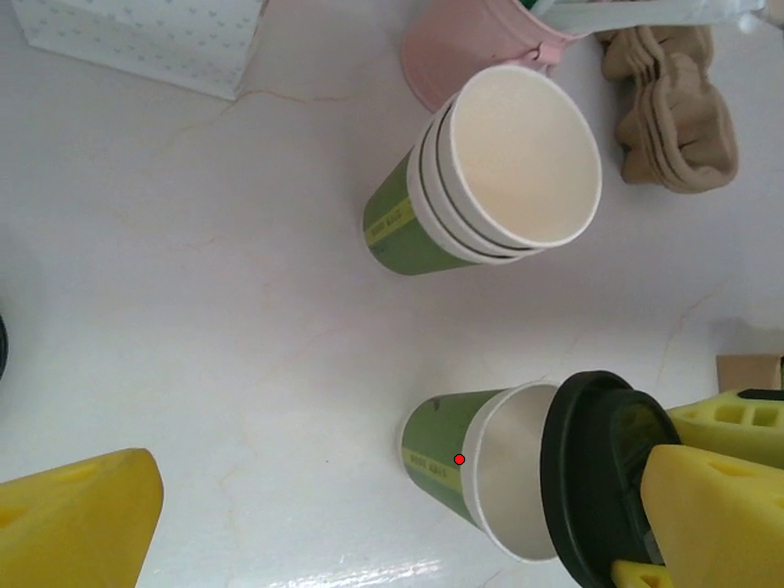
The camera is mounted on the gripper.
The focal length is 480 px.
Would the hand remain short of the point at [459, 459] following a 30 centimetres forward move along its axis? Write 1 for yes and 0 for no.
0
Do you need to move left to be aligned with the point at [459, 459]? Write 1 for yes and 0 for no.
0
